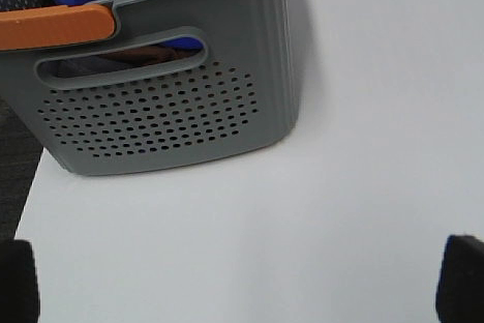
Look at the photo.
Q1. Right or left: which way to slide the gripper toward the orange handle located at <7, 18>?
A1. Left

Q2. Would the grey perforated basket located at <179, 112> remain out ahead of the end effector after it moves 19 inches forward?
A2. No

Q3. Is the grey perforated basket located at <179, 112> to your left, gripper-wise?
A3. Yes

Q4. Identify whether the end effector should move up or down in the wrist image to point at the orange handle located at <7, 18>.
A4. Up

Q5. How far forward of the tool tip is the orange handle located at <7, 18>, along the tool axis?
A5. ~8.8 inches

